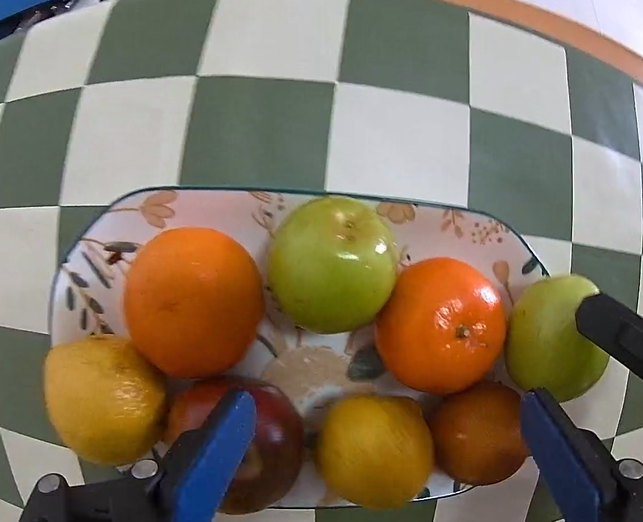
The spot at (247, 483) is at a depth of 0.129 m.
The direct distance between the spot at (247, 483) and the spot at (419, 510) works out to 0.138 m.
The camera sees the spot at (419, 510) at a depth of 0.201 m.
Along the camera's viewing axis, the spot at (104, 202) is 0.188 m out.
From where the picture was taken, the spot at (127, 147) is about 0.188 m away.
